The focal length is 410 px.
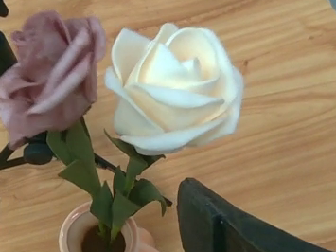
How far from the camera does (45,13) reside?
13.9cm

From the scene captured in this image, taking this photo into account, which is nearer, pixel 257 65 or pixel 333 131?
pixel 333 131

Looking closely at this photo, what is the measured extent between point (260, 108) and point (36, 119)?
0.265m

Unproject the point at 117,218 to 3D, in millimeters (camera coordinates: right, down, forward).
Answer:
(-24, 43, 186)

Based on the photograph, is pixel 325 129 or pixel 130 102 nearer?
pixel 130 102

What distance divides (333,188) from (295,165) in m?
0.032

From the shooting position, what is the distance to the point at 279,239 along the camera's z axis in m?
0.092

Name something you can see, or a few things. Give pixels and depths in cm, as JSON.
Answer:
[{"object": "cream rose", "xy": [175, 88], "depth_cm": 11.7}]

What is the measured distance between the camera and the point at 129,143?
5.36 inches

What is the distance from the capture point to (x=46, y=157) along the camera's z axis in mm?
289

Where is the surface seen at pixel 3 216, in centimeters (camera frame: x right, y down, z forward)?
(-13.9, 7.7, 32.5)

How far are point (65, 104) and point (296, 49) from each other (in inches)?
12.24

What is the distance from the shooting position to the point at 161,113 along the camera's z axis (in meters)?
0.118

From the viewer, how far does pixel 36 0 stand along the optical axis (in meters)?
0.451

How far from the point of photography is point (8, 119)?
0.139 metres

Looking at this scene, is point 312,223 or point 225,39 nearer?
point 312,223

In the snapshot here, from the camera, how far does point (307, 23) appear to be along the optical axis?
1.368 feet

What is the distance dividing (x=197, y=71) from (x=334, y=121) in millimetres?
277
